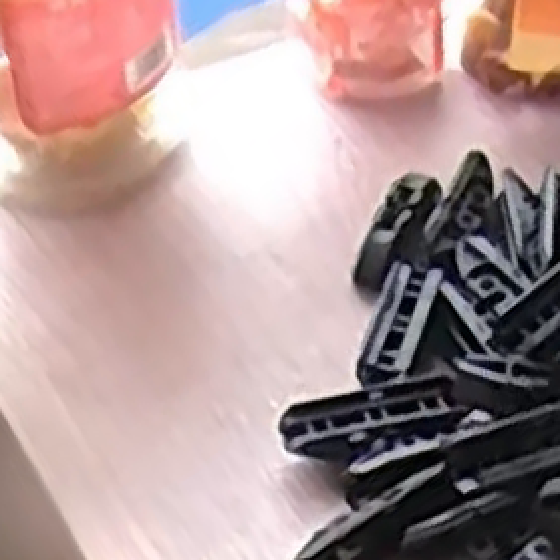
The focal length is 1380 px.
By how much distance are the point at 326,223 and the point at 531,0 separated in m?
0.149

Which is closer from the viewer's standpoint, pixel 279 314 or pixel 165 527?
pixel 165 527

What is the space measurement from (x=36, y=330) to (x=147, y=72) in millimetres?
133

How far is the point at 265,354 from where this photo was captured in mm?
570

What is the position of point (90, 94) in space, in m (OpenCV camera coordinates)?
(-0.082, -0.080, 0.618)

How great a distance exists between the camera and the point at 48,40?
0.592m

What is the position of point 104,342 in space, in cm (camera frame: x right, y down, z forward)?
(-7.3, 2.6, 58.6)

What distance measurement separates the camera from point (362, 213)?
63.6 cm

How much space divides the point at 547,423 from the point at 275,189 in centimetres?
21.8

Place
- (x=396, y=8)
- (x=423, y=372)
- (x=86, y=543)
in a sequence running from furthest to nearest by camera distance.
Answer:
1. (x=396, y=8)
2. (x=423, y=372)
3. (x=86, y=543)

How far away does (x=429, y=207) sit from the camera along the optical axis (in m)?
0.605

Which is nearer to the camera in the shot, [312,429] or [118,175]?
[312,429]

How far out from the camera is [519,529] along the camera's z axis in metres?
0.470

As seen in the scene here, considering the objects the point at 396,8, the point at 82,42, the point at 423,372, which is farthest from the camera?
the point at 396,8

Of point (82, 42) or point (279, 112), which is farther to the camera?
point (279, 112)

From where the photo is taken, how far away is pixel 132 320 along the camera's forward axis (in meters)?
0.596

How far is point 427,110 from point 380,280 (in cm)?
15.3

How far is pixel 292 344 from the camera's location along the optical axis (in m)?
0.573

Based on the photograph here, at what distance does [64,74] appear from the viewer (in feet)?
1.982

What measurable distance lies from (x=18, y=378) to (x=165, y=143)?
0.155 metres

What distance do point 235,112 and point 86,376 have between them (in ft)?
0.592

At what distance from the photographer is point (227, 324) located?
586 millimetres

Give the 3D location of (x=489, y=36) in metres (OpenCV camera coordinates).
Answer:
(0.106, -0.123, 0.705)
